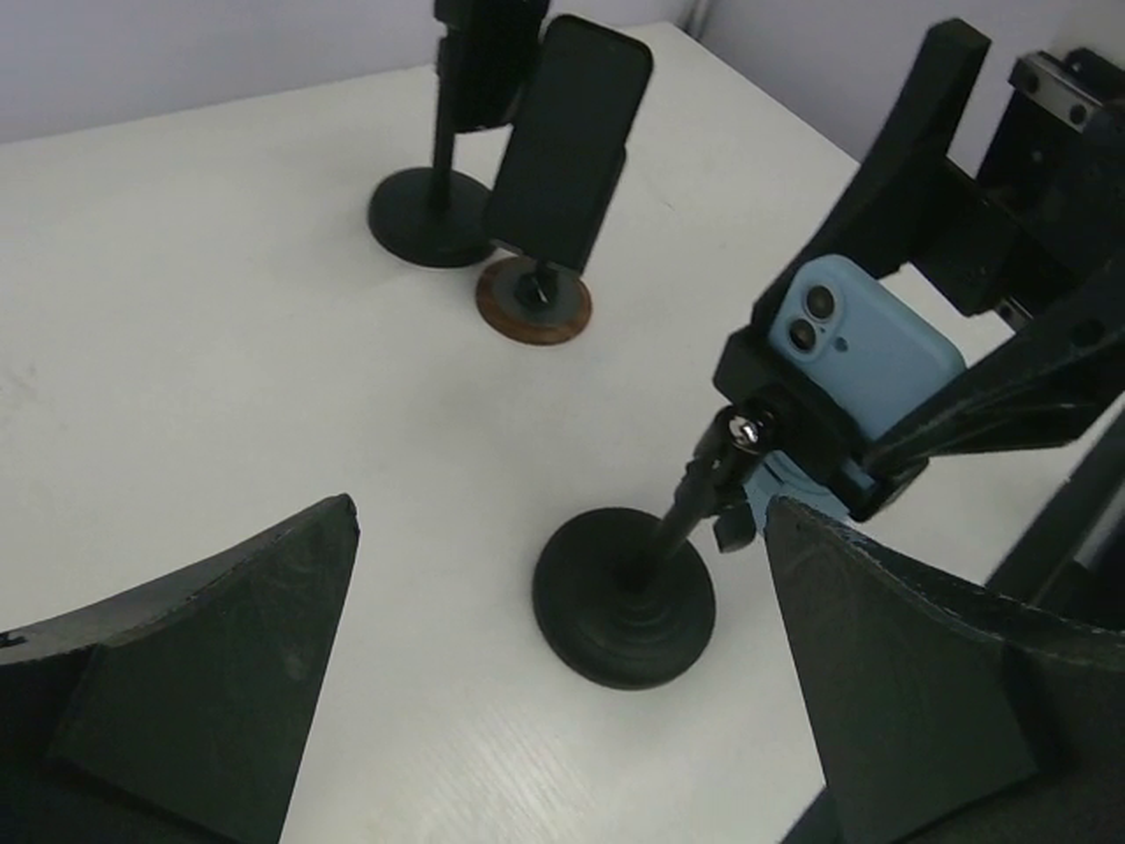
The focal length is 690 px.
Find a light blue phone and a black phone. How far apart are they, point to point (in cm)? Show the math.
Light blue phone: pixel (841, 326), depth ≈ 26.1 cm
Black phone: pixel (565, 159), depth ≈ 45.7 cm
Offset across the image ≈ 17.6 cm
Depth offset = 45.7 - 26.1 = 19.6 cm
Straight-line distance = √(offset across the image² + depth offset²) = √(17.6² + 19.6²) = 26.3 cm
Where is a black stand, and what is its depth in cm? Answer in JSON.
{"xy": [428, 210], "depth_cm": 55.6}
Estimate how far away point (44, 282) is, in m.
0.46
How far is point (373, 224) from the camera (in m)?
0.55
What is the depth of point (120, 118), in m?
0.56
